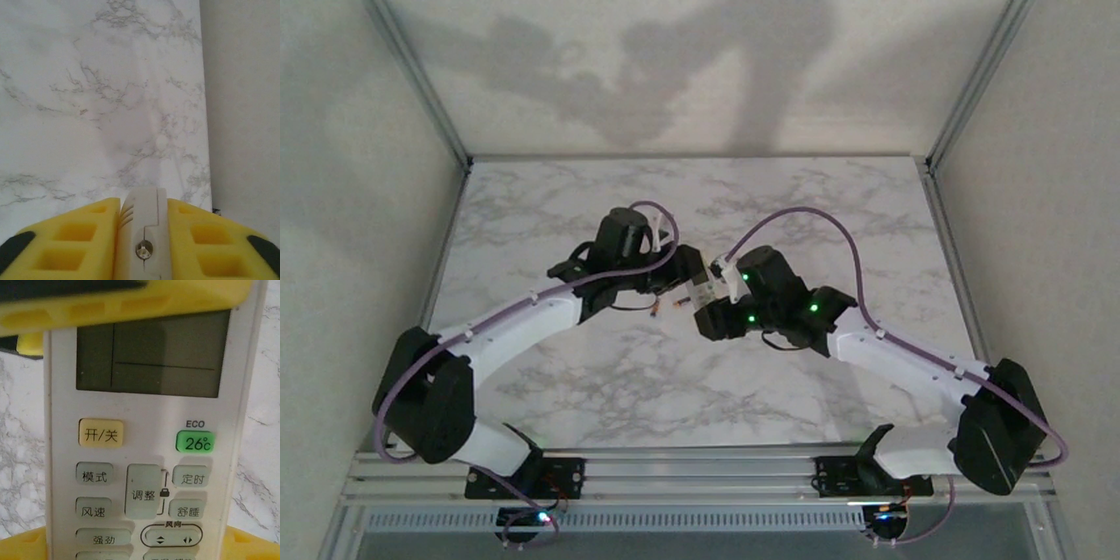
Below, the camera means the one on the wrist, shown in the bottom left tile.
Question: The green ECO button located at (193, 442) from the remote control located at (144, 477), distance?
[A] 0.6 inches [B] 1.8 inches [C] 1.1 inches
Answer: [A] 0.6 inches

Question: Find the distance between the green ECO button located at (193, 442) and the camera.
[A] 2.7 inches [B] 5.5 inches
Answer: [A] 2.7 inches

